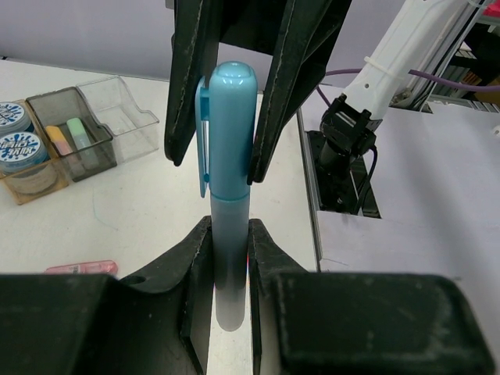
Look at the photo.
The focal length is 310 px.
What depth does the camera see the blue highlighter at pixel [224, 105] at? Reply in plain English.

9 centimetres or so.

